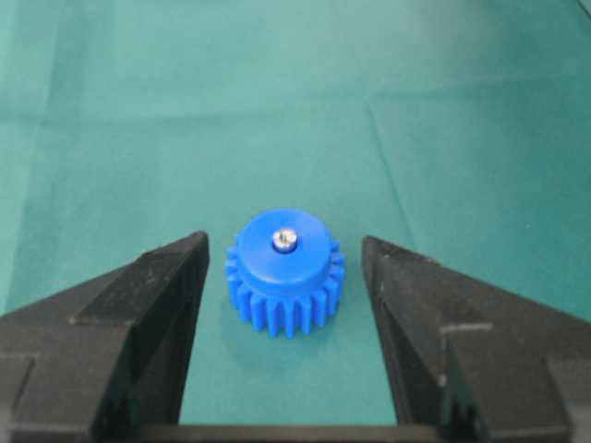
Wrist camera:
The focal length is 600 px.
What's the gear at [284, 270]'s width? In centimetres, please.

around 6.3 centimetres

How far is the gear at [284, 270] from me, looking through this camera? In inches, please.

around 12.0 inches

